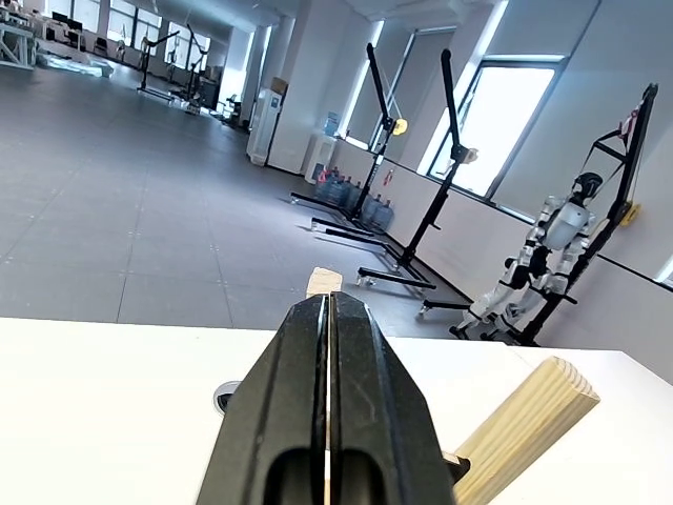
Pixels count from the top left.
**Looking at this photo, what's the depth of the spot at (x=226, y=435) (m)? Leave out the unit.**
0.06

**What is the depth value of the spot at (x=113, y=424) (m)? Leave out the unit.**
0.30

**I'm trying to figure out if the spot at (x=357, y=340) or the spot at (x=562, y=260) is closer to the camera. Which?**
spot at (x=357, y=340)

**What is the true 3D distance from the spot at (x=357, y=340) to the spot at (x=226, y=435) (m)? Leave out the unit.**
0.03

